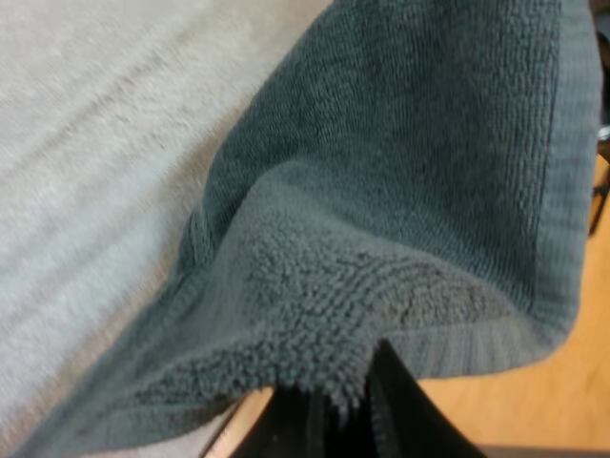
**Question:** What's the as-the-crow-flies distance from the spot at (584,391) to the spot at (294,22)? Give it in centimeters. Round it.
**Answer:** 40

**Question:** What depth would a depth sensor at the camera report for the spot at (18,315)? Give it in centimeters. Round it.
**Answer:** 36

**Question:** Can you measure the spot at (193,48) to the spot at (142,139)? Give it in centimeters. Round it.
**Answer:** 9

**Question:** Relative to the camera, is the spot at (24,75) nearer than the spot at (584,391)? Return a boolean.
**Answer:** true

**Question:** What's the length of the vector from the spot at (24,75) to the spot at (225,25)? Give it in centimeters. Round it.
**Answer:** 16

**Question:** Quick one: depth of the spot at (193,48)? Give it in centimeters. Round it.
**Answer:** 46

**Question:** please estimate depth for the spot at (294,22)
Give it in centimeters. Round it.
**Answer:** 50

